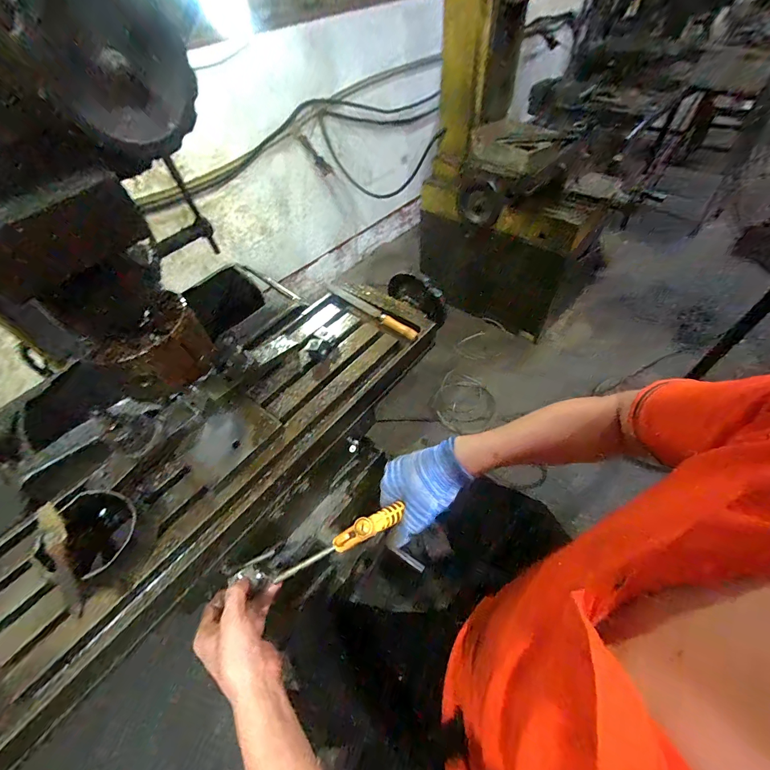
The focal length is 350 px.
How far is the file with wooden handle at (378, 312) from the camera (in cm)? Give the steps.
Endpoints: (332, 285), (416, 339)
Physical size ≈ 19.5 cm
Size in the image = √((416 − 332)² + (339 − 285)²) = 100 px
Depth = focal length × physical size ÷ size in the image = 350 × 19.5 ÷ 100 = 68.2 cm
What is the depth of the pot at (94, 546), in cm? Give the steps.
Endpoints: (37, 542), (155, 542)
Physical size ≈ 14.7 cm
Size in the image = 155 − 37 = 118 px
Depth = focal length × physical size ÷ size in the image = 350 × 14.7 ÷ 118 = 43.6 cm
